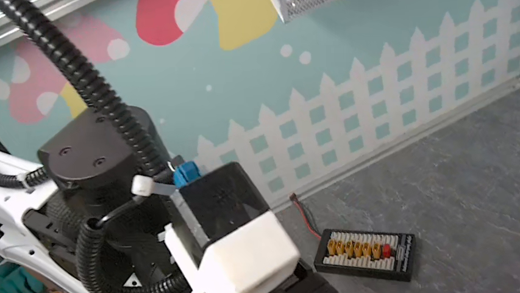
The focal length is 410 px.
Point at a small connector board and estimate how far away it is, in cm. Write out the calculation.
Location: (350, 253)
Edges: (318, 249), (412, 258)
Size in pixels = √((412 - 318)² + (258 - 249)²) = 94 px
Actual size ≈ 14.2 cm
Depth = focal length × actual size / size in pixels = 410 × 14.2 / 94 = 61.9 cm
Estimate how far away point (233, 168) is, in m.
0.162
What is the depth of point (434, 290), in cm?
55.8
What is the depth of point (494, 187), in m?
0.639
